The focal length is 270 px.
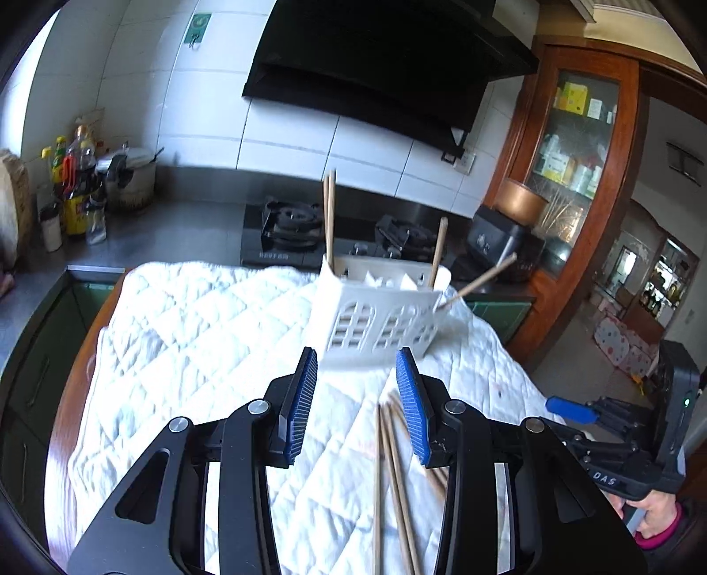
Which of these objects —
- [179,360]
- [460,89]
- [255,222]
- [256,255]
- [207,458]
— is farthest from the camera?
[460,89]

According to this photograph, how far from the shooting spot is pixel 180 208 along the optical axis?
722 millimetres

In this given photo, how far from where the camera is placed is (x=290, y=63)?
2.060ft

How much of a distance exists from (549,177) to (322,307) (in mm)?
1273

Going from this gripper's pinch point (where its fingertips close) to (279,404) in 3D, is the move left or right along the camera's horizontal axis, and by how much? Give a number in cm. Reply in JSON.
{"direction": "left", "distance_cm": 2.5}

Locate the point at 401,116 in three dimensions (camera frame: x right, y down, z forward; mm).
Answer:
(166, -632, 867)

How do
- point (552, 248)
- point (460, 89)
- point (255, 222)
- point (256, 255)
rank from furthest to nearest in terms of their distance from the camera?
1. point (552, 248)
2. point (460, 89)
3. point (255, 222)
4. point (256, 255)

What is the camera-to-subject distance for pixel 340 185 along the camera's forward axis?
1000 millimetres

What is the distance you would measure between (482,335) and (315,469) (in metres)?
0.44

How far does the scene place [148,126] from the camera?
62.1 cm

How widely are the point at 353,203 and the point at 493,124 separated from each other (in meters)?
0.83

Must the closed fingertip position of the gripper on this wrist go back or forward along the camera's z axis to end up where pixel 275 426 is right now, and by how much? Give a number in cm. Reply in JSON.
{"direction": "back", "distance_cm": 5.9}

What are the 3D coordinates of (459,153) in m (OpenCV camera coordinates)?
(0.443, -0.571, 1.020)

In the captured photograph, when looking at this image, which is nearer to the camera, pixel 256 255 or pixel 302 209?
pixel 256 255

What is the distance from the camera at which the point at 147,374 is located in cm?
24.7

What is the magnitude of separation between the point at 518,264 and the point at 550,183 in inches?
19.48

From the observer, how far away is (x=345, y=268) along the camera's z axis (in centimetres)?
34.1

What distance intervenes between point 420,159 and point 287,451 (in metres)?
1.19

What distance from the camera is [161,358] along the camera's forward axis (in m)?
0.28

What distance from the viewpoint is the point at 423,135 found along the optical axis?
0.93m

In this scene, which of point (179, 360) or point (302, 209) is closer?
point (179, 360)

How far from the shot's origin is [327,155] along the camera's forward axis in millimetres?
937

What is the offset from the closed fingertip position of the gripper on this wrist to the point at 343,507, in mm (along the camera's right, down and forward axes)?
(-13, 179, 70)

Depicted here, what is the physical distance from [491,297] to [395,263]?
24.97 inches

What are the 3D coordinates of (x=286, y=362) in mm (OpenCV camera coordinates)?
(-93, 102, 346)

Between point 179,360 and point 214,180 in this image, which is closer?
point 179,360

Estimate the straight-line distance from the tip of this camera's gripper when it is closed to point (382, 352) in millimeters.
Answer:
247
